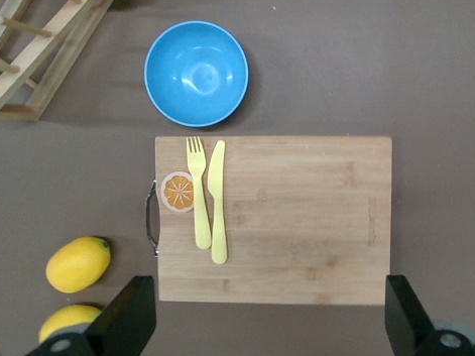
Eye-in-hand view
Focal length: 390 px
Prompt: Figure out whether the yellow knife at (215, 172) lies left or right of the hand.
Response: left

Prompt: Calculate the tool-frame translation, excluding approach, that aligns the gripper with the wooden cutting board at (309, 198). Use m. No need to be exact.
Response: right: 0.03, down: 0.06

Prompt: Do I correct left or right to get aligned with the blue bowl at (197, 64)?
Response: left

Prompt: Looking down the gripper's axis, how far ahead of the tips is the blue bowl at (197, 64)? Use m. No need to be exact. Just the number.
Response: 0.38

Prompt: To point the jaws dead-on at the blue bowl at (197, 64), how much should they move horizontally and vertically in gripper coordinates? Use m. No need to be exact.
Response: left: 0.13, up: 0.13

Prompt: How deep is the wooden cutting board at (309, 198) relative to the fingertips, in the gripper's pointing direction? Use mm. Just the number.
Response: 375

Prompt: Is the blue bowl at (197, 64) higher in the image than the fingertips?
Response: yes

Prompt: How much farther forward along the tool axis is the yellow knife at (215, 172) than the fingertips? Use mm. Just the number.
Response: 377

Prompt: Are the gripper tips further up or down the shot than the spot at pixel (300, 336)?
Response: up

